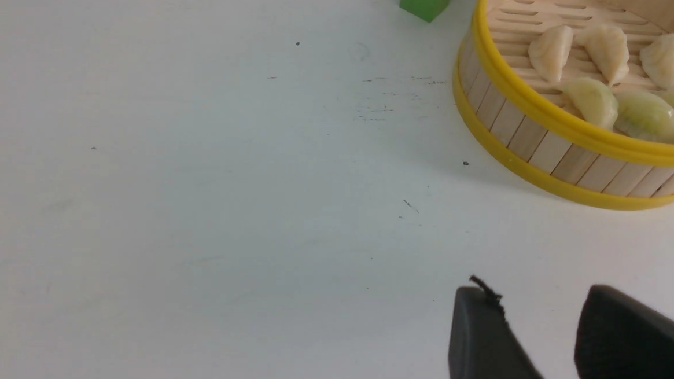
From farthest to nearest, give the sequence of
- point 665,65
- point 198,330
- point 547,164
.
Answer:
point 665,65
point 547,164
point 198,330

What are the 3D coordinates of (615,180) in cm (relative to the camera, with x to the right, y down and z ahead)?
(18.7, -0.6, 35.4)

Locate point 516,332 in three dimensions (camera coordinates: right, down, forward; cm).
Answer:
(10.8, 8.6, 31.5)

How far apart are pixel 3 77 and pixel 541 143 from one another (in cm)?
39.4

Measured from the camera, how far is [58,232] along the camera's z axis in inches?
12.75

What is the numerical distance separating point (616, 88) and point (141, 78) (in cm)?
36.9

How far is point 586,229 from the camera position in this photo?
0.365 m

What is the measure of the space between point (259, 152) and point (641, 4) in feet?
1.180

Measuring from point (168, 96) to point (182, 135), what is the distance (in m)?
0.041

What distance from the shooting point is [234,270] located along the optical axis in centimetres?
32.1

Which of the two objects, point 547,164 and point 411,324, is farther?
point 547,164

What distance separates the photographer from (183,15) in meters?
0.454

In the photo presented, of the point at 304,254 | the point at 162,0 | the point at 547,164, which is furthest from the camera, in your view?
the point at 162,0

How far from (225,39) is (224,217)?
0.178 m

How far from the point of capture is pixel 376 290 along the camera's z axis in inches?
12.70

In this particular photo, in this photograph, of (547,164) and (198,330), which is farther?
(547,164)

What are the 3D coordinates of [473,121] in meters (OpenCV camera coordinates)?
(0.105, -0.052, 0.402)

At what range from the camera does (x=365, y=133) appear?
397 millimetres

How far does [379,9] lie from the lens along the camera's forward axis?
48.6 centimetres

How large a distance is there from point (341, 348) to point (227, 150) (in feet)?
0.532

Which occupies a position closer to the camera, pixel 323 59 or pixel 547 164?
pixel 547 164

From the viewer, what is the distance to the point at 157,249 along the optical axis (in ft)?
1.063

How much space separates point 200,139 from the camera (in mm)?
378
